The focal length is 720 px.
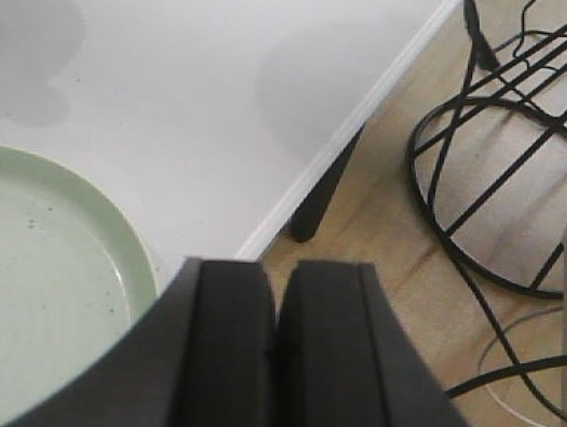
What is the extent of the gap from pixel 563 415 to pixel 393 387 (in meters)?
0.483

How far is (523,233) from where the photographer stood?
1.464 metres

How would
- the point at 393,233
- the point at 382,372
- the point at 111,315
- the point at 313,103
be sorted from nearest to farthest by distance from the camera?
the point at 382,372
the point at 111,315
the point at 313,103
the point at 393,233

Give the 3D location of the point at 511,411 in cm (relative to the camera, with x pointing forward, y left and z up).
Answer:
(126.3, -38.3, -32.9)

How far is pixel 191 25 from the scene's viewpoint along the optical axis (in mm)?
463

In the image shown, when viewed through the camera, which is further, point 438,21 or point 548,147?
point 548,147

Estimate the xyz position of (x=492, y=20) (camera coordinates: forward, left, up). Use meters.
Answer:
(1.803, -0.527, 0.487)

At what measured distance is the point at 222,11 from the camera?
477mm

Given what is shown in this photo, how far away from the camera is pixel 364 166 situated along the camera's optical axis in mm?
1464

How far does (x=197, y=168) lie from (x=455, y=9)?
0.858 ft

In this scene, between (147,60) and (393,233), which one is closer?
(147,60)

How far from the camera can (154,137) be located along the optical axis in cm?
41.2

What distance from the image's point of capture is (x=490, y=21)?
179.8cm

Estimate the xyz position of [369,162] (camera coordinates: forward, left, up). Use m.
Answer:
(1.474, -0.175, 0.104)

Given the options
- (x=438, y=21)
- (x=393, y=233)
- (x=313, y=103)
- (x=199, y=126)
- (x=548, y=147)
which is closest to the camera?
(x=199, y=126)

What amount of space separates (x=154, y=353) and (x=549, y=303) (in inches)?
55.73

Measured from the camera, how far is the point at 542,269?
4.432 ft

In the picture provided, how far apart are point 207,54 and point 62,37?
0.290 feet

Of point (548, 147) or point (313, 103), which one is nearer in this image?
point (313, 103)

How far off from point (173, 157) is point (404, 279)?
98.9 centimetres

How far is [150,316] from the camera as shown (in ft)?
0.308

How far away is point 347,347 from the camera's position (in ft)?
0.296

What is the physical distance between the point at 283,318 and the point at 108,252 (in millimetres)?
268
